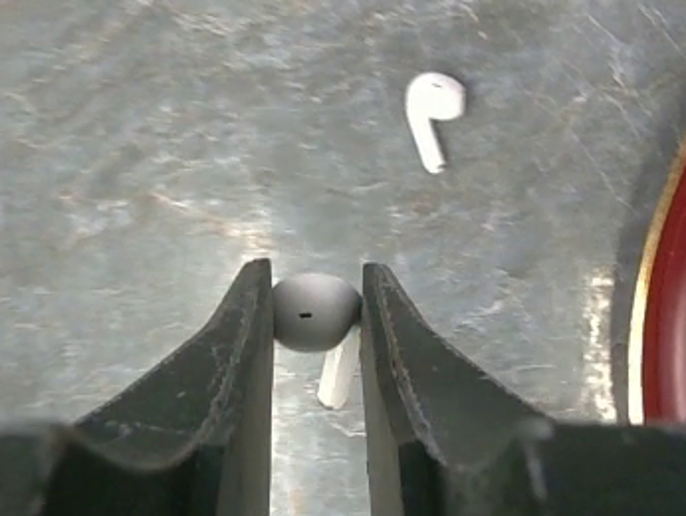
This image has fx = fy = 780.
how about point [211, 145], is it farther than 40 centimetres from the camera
No.
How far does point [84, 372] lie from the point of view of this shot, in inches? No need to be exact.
Depth: 11 inches.
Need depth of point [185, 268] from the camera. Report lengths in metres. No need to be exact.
It's 0.28 metres away.
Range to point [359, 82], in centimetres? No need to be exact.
The camera is 26 centimetres from point [359, 82].
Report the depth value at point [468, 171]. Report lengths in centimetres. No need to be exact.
The camera is 25 centimetres from point [468, 171].
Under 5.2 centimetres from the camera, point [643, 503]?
Yes.
